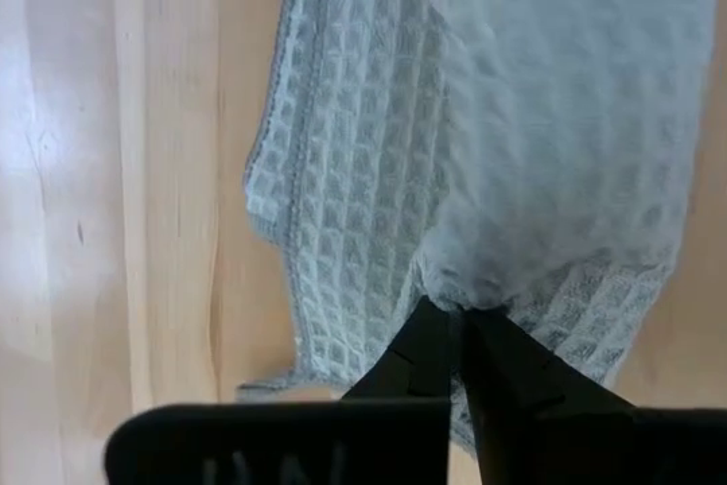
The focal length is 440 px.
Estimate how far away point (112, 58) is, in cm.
15.9
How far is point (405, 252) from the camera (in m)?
0.12
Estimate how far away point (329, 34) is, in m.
0.12
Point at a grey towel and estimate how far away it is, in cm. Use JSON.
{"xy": [469, 167], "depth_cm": 10.0}
